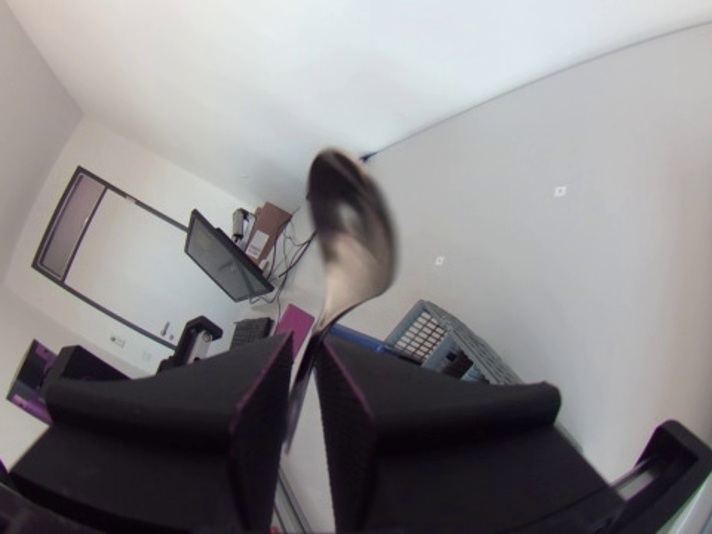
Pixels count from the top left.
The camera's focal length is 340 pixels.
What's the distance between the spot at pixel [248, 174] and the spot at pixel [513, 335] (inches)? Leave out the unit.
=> 74.8
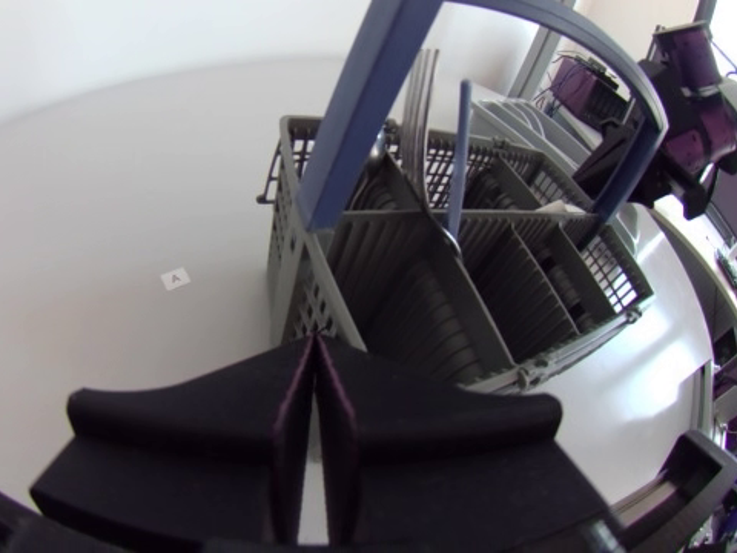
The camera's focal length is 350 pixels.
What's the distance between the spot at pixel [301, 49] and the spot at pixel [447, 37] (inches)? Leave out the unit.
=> 19.6
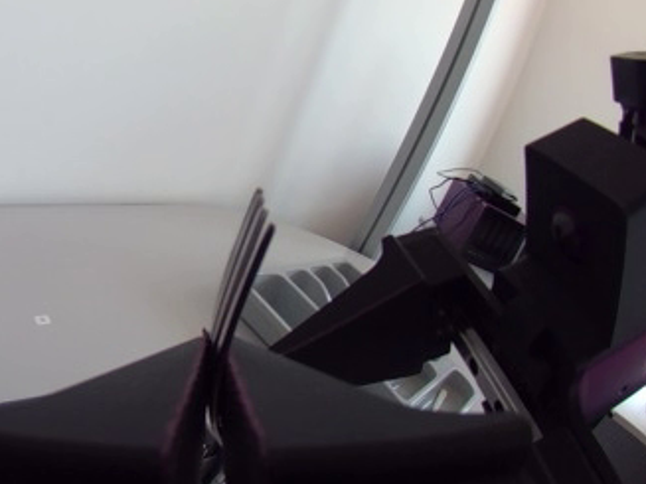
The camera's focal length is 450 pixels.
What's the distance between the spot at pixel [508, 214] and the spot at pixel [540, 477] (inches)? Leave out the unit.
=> 56.1
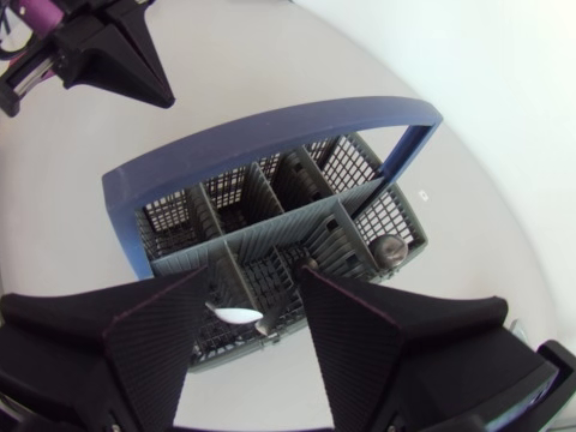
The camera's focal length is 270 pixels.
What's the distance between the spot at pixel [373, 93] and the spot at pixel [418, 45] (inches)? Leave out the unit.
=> 8.2
